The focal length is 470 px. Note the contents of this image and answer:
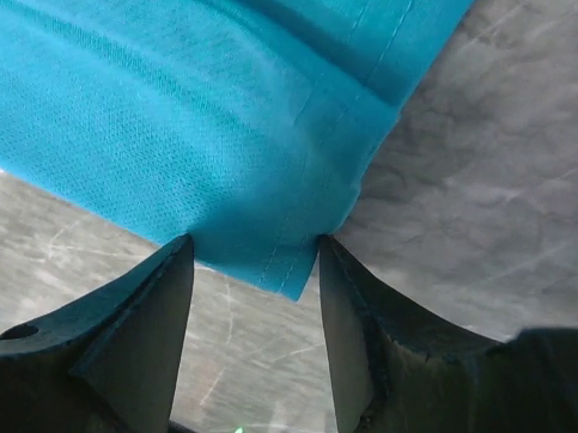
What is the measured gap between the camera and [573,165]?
104 millimetres

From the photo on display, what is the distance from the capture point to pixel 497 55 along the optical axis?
3.55 inches

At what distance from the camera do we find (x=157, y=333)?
106mm

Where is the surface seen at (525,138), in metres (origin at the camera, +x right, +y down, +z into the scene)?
(0.051, -0.017, 0.102)

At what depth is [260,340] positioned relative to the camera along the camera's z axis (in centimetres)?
21.9

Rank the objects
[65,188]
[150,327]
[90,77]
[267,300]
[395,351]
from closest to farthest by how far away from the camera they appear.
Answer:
[395,351] < [150,327] < [90,77] < [65,188] < [267,300]

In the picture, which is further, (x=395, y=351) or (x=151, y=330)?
(x=151, y=330)

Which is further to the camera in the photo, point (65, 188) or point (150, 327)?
point (65, 188)

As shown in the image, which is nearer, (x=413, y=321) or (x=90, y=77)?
(x=413, y=321)

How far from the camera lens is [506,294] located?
144 mm

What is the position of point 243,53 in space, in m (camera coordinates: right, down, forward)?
(-0.010, -0.036, 0.102)

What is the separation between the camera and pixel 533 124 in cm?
9.9

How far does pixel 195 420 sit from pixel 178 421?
0.029m

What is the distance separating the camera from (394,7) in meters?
0.087

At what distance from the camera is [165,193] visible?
14.4cm

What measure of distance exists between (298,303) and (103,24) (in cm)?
11.9

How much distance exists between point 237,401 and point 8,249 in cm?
16.1

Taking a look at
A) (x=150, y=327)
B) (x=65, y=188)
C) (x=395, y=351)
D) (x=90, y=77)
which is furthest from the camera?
(x=65, y=188)

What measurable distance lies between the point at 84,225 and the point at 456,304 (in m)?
0.143

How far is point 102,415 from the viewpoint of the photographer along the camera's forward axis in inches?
2.93

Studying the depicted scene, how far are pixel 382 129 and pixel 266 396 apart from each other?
0.210 metres

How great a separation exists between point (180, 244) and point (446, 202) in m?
0.075

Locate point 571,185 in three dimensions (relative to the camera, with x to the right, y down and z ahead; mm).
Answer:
(64, -7, 108)
